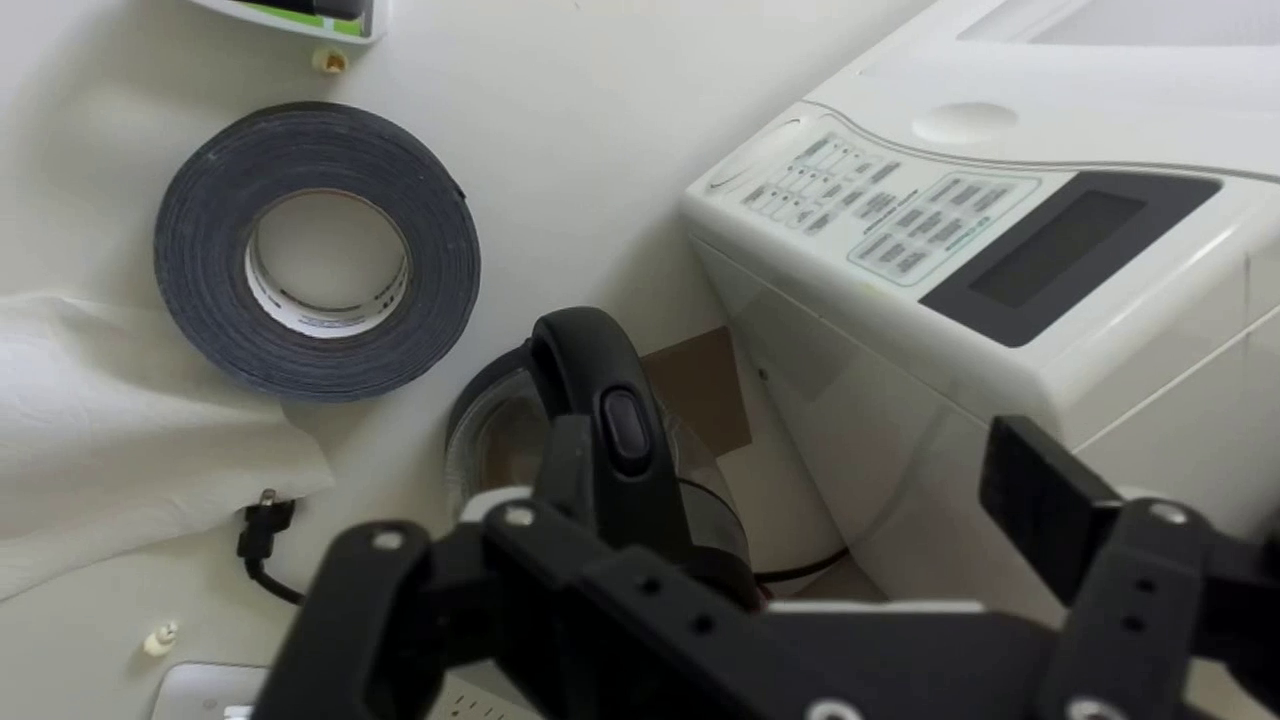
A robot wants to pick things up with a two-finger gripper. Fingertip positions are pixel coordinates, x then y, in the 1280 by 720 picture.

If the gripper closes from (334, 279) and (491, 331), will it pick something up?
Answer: No

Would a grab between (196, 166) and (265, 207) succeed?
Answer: No

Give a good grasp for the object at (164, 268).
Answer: [[138, 220], [280, 244]]

